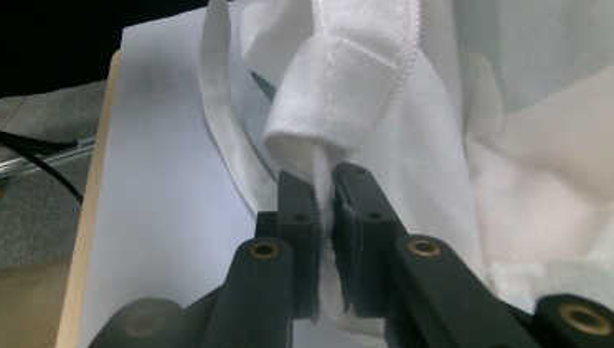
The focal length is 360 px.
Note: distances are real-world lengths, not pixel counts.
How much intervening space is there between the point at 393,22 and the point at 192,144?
21.5 centimetres

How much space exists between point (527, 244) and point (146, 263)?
20.9 cm

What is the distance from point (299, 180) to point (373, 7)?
1.86 inches

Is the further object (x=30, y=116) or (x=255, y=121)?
(x=30, y=116)

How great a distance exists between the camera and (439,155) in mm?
182

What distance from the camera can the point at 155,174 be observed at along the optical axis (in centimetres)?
25.6

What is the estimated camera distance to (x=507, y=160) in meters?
0.215

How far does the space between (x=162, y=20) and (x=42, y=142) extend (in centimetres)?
115.8

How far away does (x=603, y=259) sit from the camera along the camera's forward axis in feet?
0.522

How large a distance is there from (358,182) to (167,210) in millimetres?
177

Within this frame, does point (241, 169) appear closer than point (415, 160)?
No

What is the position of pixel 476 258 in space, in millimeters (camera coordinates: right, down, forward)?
(81, 40, 175)

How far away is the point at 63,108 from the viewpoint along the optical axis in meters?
1.442

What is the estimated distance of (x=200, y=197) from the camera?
23.9 centimetres

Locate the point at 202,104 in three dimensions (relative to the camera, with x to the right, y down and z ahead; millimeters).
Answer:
(-88, -58, 298)

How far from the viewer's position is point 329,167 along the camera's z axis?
9.6 centimetres

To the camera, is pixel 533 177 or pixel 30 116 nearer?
pixel 533 177

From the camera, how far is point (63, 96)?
4.893 ft

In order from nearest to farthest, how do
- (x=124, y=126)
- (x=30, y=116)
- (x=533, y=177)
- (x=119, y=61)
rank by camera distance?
(x=533, y=177), (x=124, y=126), (x=119, y=61), (x=30, y=116)

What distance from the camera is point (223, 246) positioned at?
214 millimetres

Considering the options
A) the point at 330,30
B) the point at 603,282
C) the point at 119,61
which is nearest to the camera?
the point at 330,30

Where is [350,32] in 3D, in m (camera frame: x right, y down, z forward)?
(0.010, -0.033, 0.084)

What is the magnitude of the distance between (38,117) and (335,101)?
1.756 meters
